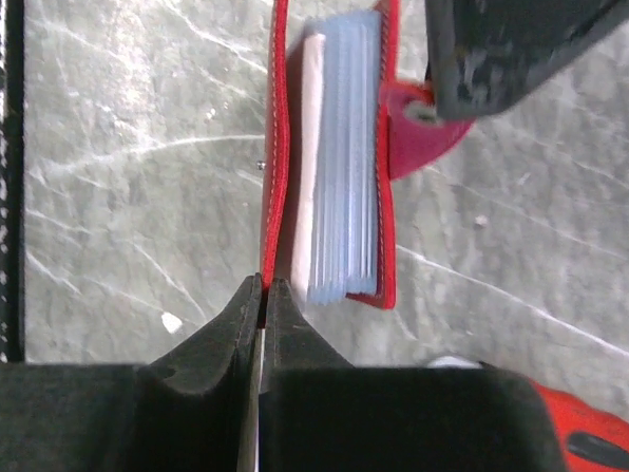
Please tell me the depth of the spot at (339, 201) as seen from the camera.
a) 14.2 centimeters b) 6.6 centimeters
a
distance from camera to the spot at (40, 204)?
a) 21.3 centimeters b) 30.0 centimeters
a
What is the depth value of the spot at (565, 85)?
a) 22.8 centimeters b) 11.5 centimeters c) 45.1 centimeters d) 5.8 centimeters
a
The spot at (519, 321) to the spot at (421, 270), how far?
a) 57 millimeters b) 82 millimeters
a
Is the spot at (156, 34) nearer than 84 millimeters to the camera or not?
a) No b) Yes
a
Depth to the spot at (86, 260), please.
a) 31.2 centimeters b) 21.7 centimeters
b
